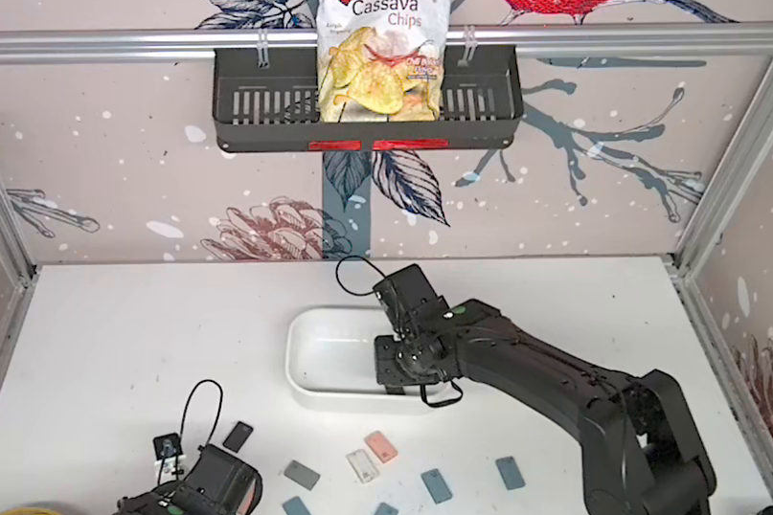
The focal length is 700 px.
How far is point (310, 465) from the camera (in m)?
0.973
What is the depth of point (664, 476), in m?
0.573
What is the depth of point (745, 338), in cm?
112.5
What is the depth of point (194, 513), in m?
0.702
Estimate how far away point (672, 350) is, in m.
1.110
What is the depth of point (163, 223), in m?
1.228
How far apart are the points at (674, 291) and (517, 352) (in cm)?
68.2
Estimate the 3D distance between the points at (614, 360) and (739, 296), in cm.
23.8
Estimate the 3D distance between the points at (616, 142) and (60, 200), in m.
0.928
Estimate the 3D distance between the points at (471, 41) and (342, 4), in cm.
18.0
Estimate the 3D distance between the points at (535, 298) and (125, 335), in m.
0.692
